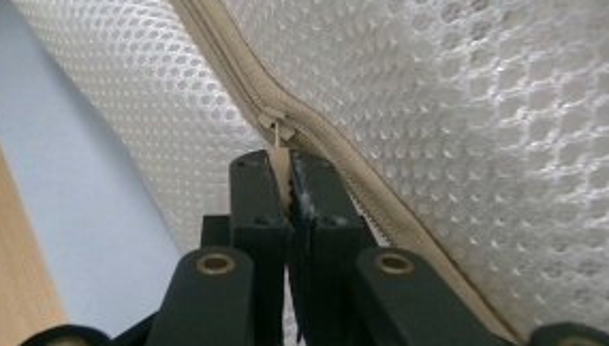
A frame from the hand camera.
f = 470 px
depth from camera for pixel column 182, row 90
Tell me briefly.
It's 137 millimetres away.
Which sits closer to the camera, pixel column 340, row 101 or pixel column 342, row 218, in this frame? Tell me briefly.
Pixel column 342, row 218, it seems.
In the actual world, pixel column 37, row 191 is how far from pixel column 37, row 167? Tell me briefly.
Just about 13 millimetres.
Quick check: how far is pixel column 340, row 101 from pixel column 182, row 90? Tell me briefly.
About 49 millimetres, straight-line.
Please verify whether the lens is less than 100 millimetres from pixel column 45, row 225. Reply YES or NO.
NO
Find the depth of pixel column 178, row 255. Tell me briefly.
Somewhere near 180 millimetres.
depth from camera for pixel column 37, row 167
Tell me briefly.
About 216 millimetres.
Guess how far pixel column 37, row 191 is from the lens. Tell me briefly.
The depth is 210 millimetres.
